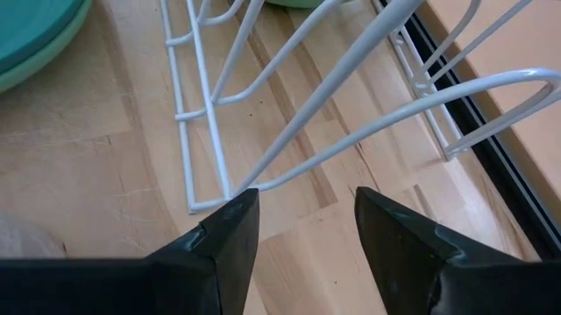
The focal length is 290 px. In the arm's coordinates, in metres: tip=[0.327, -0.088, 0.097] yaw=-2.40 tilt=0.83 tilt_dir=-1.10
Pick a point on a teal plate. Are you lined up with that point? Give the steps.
Teal plate: pixel (33, 18)
Spot straight below the gripper: (252, 244)
Gap right in the picture ≈ -0.158 m
Gap up in the picture ≈ 0.130 m
Picture right, in the arm's axes = (cos(yaw), sin(yaw)) = (cos(-2.40), sin(-2.40)) = (-0.737, -0.675)
Picture up, in the arm's axes = (-sin(yaw), cos(yaw)) = (0.675, -0.737)
Move = gap right × picture right + gap up × picture up = -0.158 × (-0.737, -0.675) + 0.130 × (0.675, -0.737) = (0.204, 0.011) m
Target = tip + move = (0.327, -0.088) + (0.204, 0.011) = (0.531, -0.077) m
Distance to move = √(0.204² + 0.011²) = 0.204 m
Lined up (within 0.02 m)? 0.204 ≥ 0.02, so no
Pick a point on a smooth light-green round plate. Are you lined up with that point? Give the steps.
Smooth light-green round plate: pixel (20, 73)
Spot straight below the gripper: (252, 244)
Gap right in the picture ≈ -0.150 m
Gap up in the picture ≈ 0.085 m
Picture right, in the arm's axes = (cos(yaw), sin(yaw)) = (cos(-2.40), sin(-2.40)) = (-0.737, -0.675)
Picture up, in the arm's axes = (-sin(yaw), cos(yaw)) = (0.675, -0.737)
Move = gap right × picture right + gap up × picture up = -0.150 × (-0.737, -0.675) + 0.085 × (0.675, -0.737) = (0.168, 0.039) m
Target = tip + move = (0.327, -0.088) + (0.168, 0.039) = (0.495, -0.049) m
Distance to move = √(0.168² + 0.039²) = 0.172 m
Lined up (within 0.02 m)? 0.172 ≥ 0.02, so no
